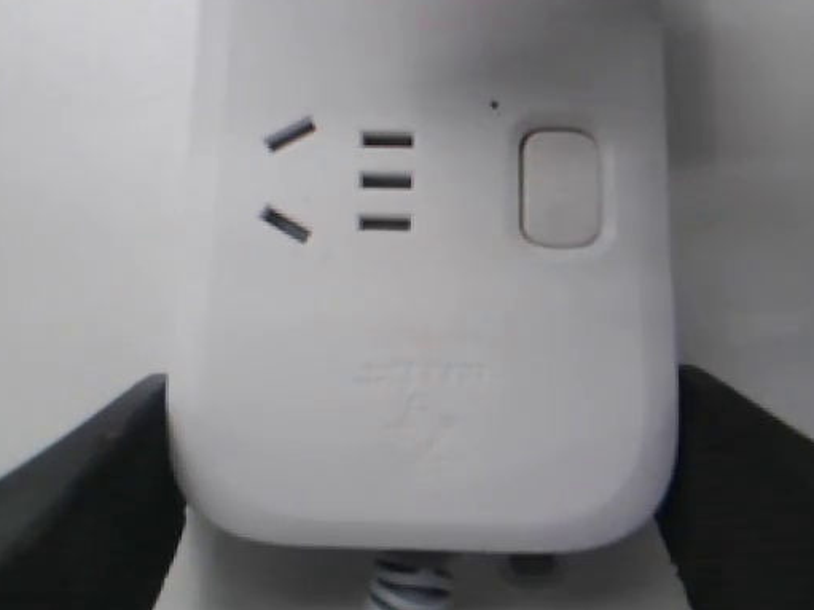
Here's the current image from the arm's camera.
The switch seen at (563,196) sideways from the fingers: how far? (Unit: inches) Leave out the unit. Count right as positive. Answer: 0.8
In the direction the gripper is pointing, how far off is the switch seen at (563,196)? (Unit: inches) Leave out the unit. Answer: 0.2
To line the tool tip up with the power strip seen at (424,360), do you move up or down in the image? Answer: up
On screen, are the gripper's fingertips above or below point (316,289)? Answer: below
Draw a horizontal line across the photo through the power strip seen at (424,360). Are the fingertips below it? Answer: yes
